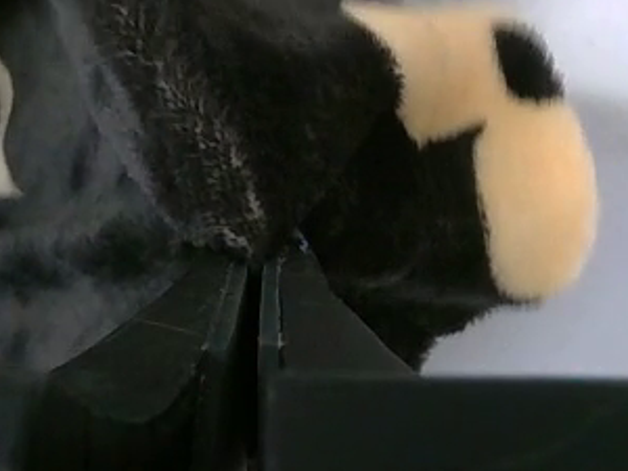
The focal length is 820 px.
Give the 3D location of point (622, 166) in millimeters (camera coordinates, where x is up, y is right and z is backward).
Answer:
(27, 119, -317)

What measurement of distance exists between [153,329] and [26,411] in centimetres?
5.7

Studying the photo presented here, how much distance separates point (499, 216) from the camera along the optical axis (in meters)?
0.171

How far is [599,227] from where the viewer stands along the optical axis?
319 mm

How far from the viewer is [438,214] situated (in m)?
0.166

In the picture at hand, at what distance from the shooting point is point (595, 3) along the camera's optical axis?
0.322 meters

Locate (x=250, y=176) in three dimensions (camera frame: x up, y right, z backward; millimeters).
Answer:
(9, -10, -130)

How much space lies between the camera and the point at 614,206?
318 mm

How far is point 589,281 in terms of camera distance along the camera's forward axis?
1.049 ft

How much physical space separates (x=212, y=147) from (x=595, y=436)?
10.4cm

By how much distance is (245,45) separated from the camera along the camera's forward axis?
14.3 cm

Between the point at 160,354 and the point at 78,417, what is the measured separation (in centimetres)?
4.3

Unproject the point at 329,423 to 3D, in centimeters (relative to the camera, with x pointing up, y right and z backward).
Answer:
(-0.7, 0.1, -3.3)

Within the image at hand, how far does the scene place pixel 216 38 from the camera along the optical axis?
0.140 metres

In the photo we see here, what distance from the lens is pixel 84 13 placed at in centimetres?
14.0

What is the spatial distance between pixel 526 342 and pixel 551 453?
0.302 meters
